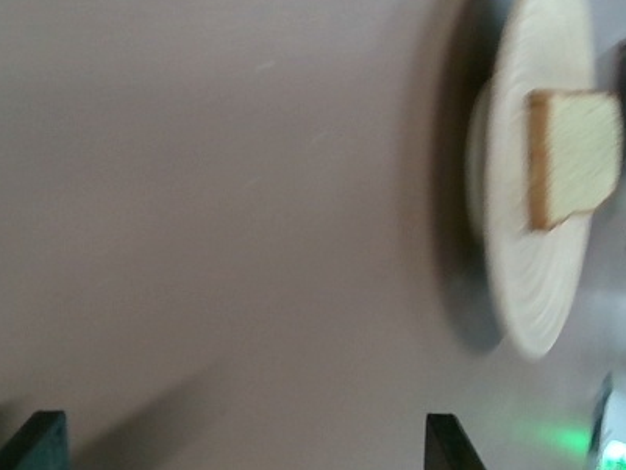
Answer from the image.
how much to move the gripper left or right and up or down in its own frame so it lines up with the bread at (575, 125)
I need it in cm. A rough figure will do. right 22, up 9
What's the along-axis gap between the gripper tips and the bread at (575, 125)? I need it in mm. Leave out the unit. 283
